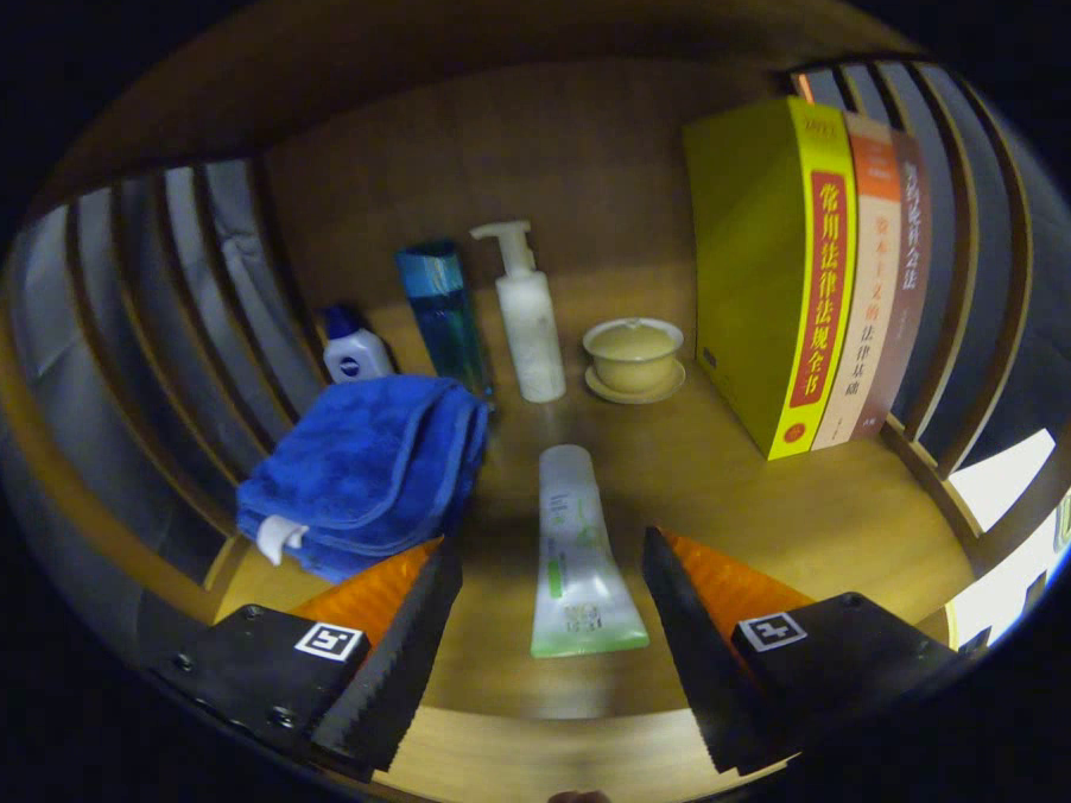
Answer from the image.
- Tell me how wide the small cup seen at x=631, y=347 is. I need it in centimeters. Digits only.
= 6.7
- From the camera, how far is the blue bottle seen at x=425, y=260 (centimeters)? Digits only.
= 28.4
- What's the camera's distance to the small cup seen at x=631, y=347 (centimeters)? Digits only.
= 31.4
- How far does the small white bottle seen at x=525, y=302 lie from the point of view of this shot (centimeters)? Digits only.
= 32.7
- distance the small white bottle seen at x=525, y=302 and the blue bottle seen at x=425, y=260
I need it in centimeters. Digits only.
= 9.4
